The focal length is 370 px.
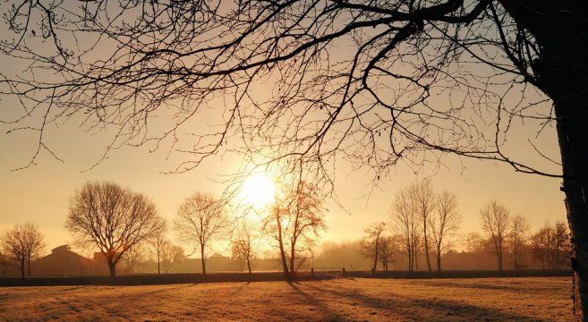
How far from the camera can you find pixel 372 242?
60027 mm

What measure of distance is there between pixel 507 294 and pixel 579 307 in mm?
21723

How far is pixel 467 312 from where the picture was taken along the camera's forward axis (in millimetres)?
15031

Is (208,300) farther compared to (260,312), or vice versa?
(208,300)

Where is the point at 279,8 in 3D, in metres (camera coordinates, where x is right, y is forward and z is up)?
(-0.13, 3.44, 1.40)

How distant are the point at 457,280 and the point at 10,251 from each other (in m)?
58.2

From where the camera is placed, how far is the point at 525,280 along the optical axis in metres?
33.1

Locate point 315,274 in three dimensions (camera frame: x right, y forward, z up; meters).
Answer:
(2.72, 47.45, -14.37)

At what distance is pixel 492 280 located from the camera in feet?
112

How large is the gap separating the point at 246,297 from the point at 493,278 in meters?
28.0

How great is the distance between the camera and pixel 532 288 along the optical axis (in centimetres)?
2462

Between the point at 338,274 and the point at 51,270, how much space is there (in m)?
54.3

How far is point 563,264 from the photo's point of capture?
5800 cm

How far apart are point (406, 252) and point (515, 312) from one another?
53.3 metres

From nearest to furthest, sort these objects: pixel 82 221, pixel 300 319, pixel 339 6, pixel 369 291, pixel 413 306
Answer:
1. pixel 339 6
2. pixel 300 319
3. pixel 413 306
4. pixel 369 291
5. pixel 82 221

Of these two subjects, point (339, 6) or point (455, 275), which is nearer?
point (339, 6)

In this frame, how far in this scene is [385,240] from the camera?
60.7m

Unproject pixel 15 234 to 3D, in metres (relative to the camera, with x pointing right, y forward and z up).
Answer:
(-39.90, 53.59, -10.60)

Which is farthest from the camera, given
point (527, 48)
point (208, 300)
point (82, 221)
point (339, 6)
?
point (82, 221)

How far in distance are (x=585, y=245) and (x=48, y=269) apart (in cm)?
8329

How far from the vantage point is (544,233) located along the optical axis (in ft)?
207

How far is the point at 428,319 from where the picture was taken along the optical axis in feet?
44.5

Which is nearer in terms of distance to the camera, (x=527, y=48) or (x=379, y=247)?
(x=527, y=48)
